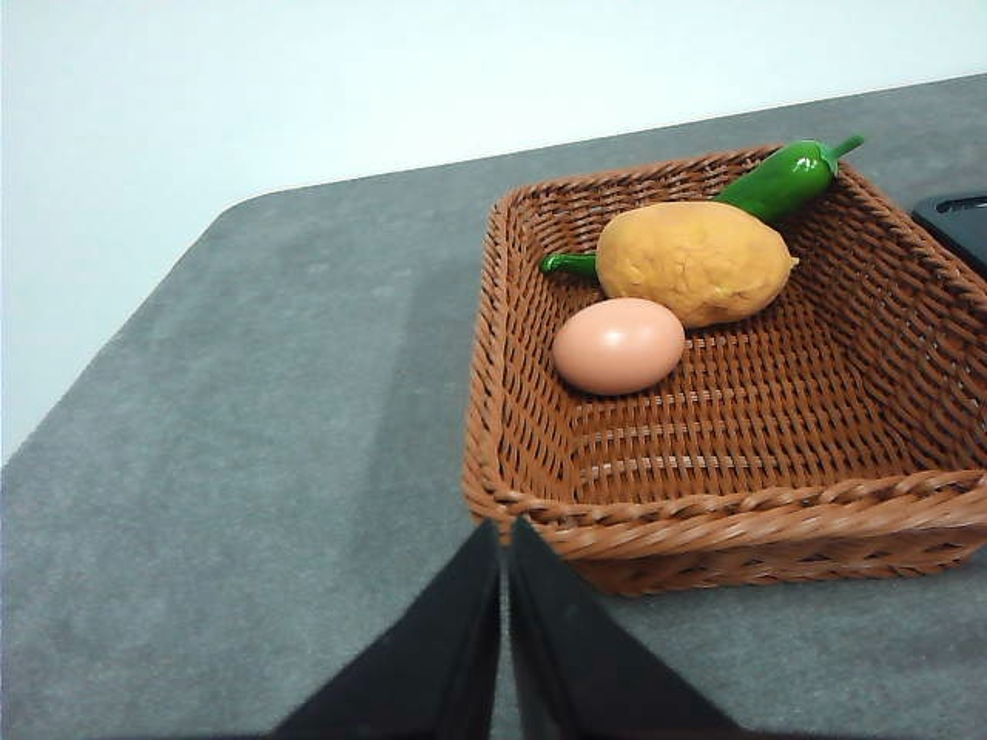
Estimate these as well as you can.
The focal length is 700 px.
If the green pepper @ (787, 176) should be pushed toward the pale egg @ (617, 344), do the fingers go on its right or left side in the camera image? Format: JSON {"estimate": "right"}
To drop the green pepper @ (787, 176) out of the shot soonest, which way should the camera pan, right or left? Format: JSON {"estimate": "left"}
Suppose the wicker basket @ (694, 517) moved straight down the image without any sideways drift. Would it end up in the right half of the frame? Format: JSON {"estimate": "yes"}
